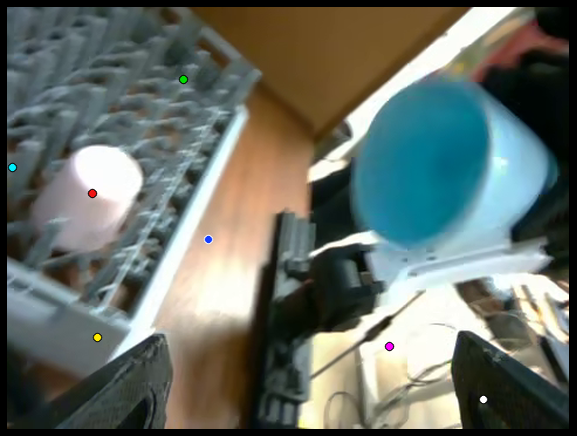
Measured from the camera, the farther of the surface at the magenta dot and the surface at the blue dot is the surface at the magenta dot.
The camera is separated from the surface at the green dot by 23.5in.
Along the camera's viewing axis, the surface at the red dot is 12.9in out.
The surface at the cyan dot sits 13.6in from the camera.
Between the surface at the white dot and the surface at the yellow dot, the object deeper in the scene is the surface at the yellow dot.
